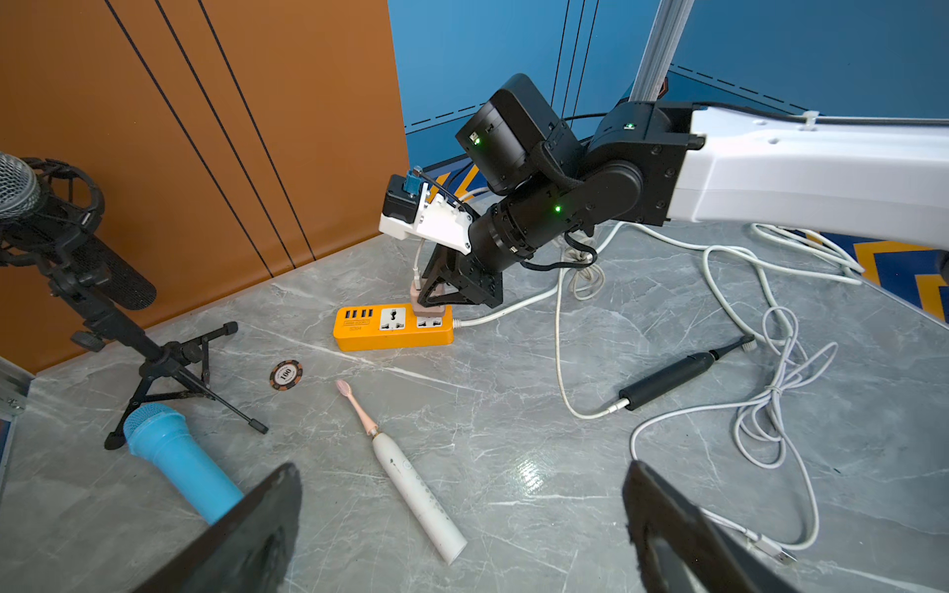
longest dimension the orange power strip
Measure in mm.
around 157 millimeters
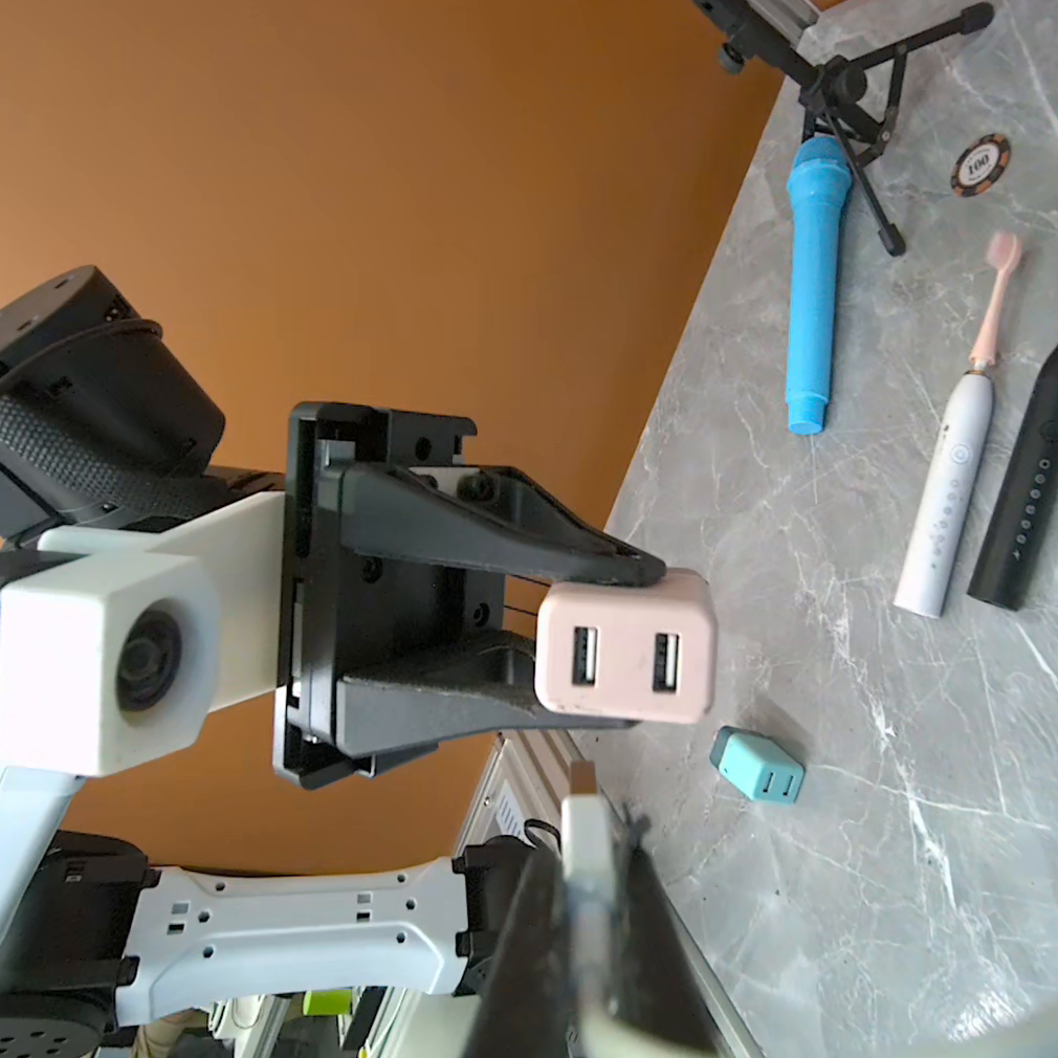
longest dimension the pink charger
Measure in mm.
around 39 millimeters
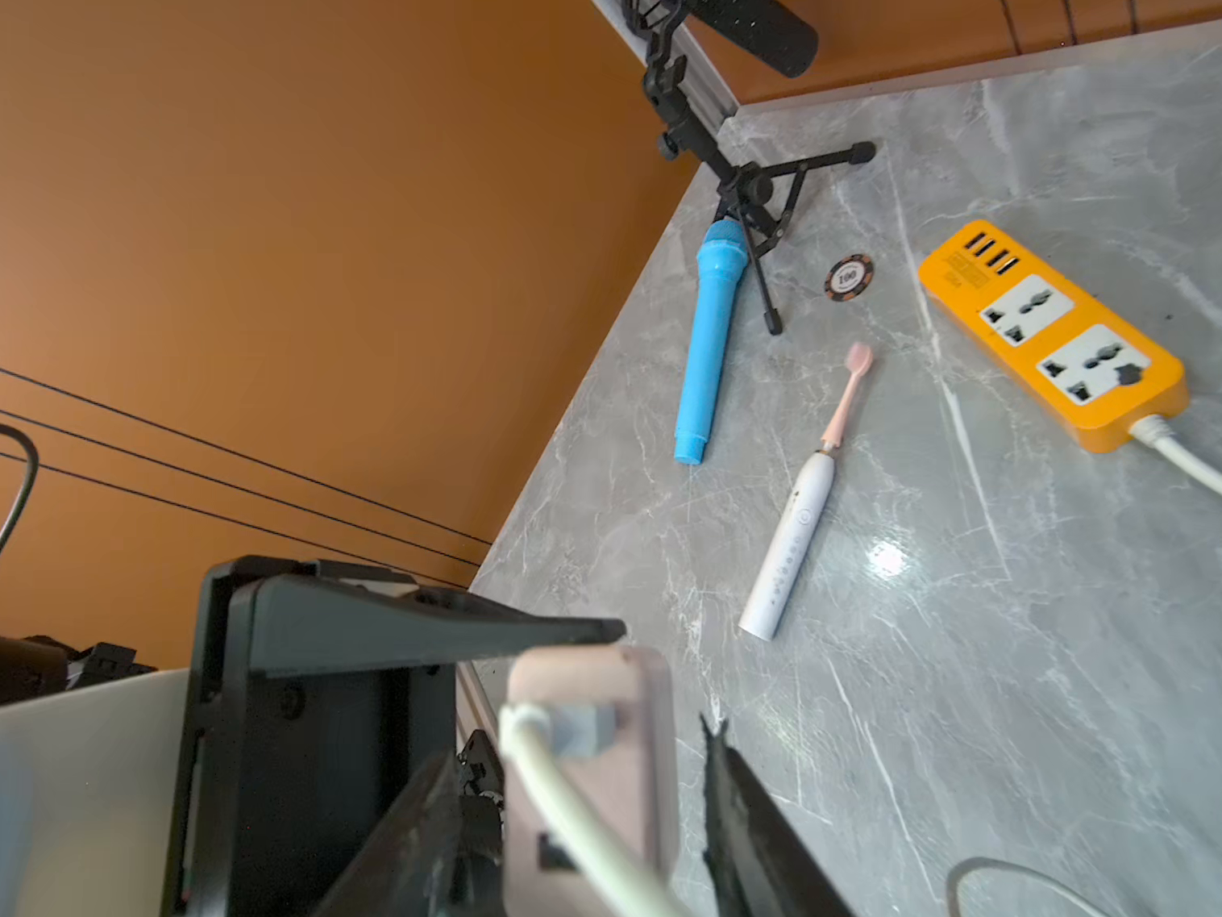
longest dimension the power strip
Measure in mm.
around 156 millimeters
